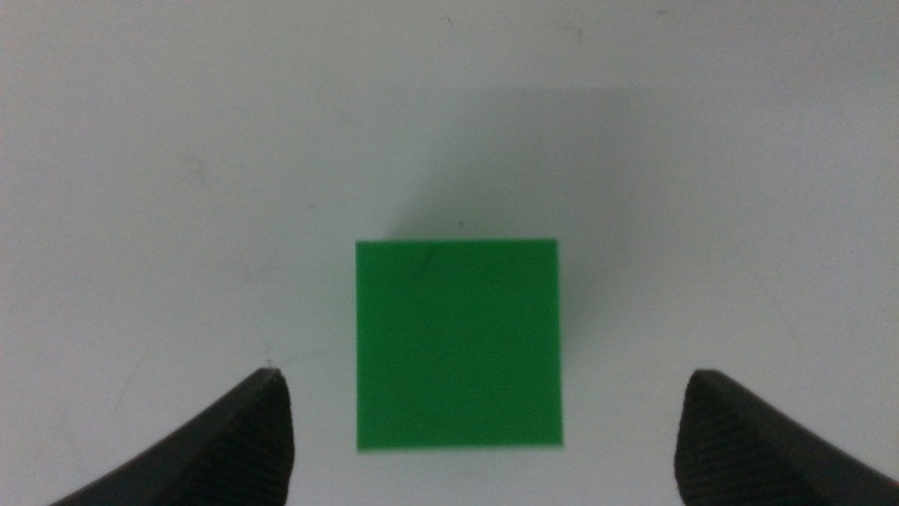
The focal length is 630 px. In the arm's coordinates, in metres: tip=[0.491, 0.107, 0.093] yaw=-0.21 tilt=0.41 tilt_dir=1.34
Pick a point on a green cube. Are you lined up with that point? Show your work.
Green cube: at (457, 297)
Spot straight below the gripper: (475, 390)
Offset right in the image ≈ -0.005 m
Offset up in the image ≈ 0.022 m
Image right, in the arm's axes = (cos(yaw), sin(yaw)) = (cos(-0.21), sin(-0.21)) = (0.978, -0.208)
Image up, in the arm's axes = (-sin(yaw), cos(yaw)) = (0.208, 0.978)
Move = offset right × image right + offset up × image up = -0.005 × (0.978, -0.208) + 0.022 × (0.208, 0.978) = (0.000, 0.023) m
Target = tip + move = (0.491, 0.107) + (0.000, 0.023) = (0.491, 0.130) m
Length of the move = √(0.000² + 0.023²) = 0.023 m
Lined up (within 0.02 m)? 0.023 ≥ 0.02, so no
